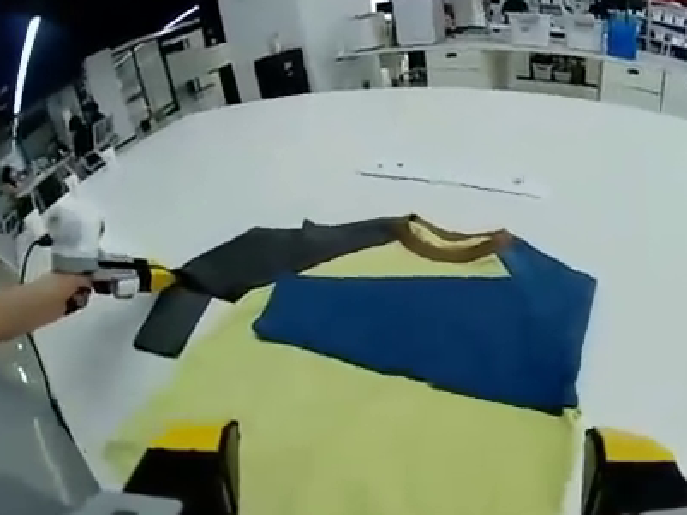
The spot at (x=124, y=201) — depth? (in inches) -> 33.8 in or so.
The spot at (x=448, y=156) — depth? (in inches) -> 23.0 in or so.
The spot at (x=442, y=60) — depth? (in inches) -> 80.7 in or so.
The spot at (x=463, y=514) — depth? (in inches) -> 6.9 in or so.
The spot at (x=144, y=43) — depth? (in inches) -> 199.9 in or so.
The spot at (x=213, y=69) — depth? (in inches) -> 123.8 in or so.
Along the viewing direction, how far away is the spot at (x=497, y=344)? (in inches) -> Approximately 10.6 in.
